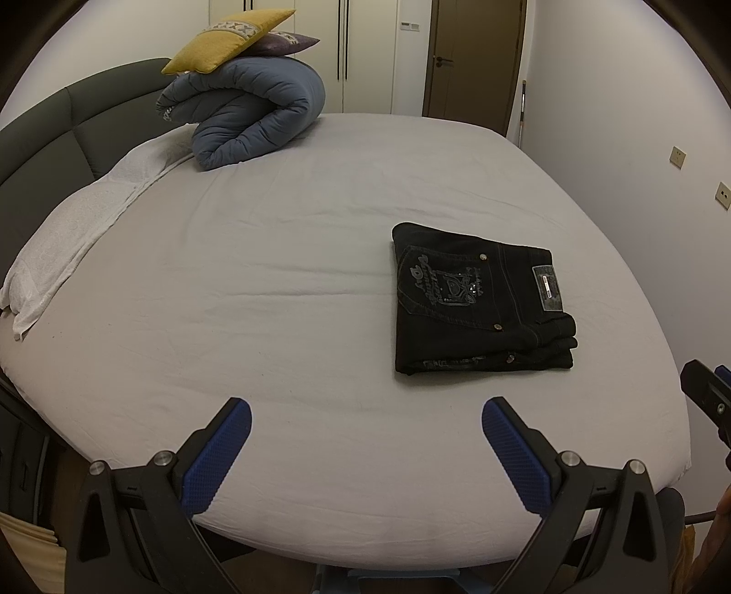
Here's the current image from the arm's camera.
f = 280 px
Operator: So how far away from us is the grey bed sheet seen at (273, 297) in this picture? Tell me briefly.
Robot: Roughly 37.1 centimeters from the viewpoint.
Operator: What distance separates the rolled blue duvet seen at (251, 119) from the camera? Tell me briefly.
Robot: Maybe 71.5 centimeters.
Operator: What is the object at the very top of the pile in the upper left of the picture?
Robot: A yellow pillow
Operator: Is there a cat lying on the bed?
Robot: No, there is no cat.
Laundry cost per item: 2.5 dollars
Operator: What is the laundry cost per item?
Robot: The laundry cost is 2.5 dollars per item.
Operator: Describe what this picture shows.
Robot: A gripper with blue pads is in front of a bed with folded black jeans on a pale sheet, and a rolled quilt and cushions at the far end.
